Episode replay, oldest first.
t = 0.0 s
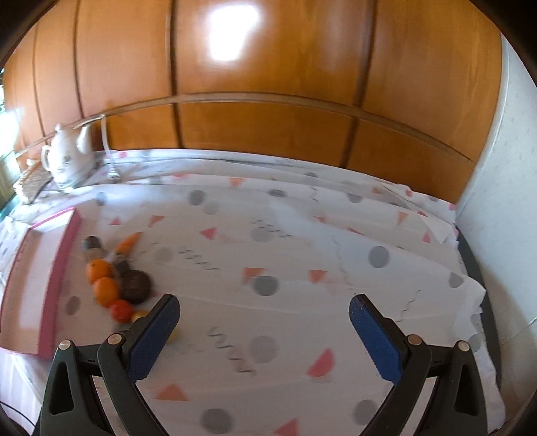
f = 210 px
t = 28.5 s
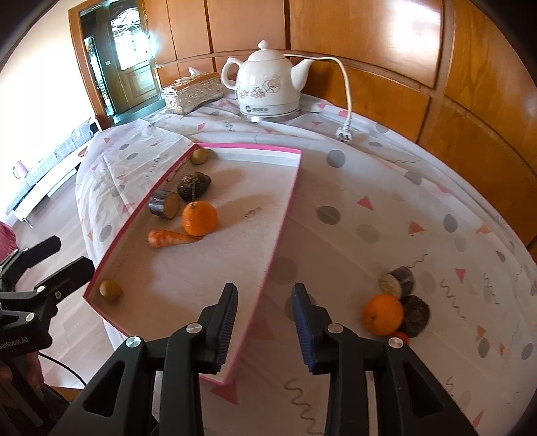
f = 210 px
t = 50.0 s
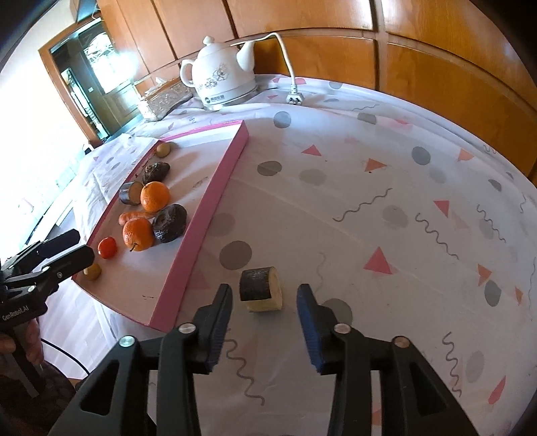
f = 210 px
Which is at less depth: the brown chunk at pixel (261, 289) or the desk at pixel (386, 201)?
the brown chunk
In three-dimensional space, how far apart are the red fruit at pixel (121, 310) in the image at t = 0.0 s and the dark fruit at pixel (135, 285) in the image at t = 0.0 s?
4cm
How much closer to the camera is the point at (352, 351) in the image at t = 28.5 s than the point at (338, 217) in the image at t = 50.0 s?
13cm
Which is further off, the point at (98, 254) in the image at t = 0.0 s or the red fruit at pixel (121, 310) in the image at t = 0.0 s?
the point at (98, 254) in the image at t = 0.0 s
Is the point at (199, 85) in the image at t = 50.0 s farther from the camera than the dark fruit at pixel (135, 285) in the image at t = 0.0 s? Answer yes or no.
yes
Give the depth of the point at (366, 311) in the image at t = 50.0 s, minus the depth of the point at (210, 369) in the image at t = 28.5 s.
8cm
